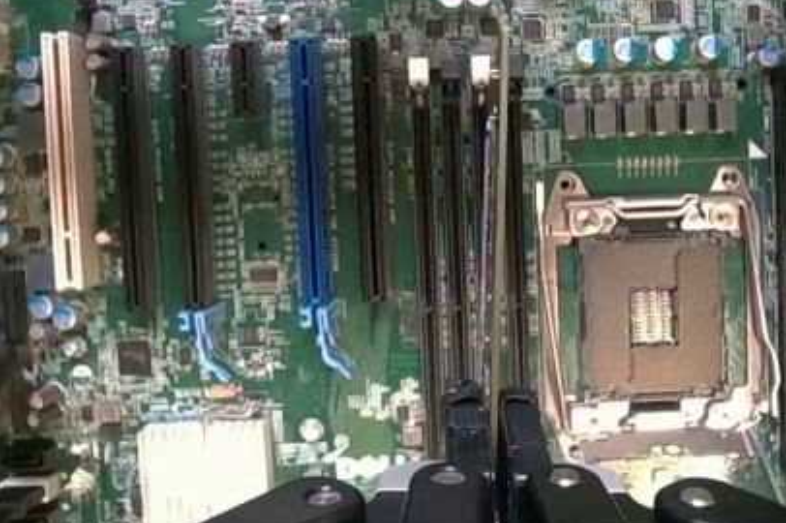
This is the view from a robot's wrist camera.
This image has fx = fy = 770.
[request] Rotate the picture 90 degrees clockwise: which edge, bottom or top, is the open cpu socket now closer to?
(A) bottom
(B) top
[reply] A
[request] For someone behind the camera facing the same way, is the open cpu socket on their right-hand side?
(A) yes
(B) no
[reply] A
[request] Of the two sideways gaps around the motherboard at column 256, row 252, is the gap to the left border the larger one?
(A) no
(B) yes
[reply] A
